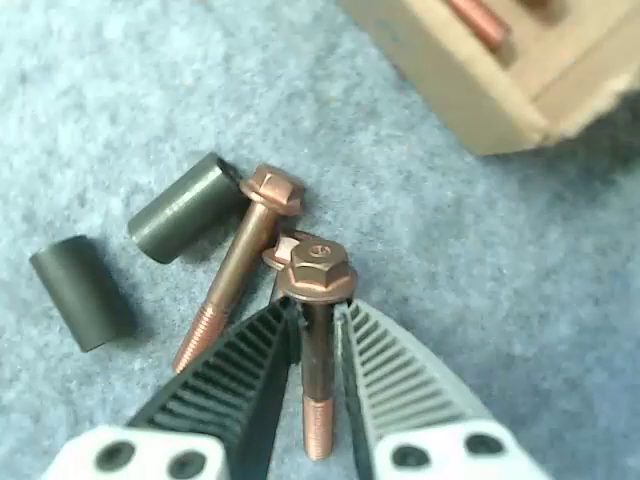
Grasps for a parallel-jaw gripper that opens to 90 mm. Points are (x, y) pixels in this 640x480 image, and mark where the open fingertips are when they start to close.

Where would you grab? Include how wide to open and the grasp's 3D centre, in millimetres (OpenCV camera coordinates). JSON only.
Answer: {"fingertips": [[53, 218], [130, 359]], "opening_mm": 51, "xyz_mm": [-73, 16, 145]}

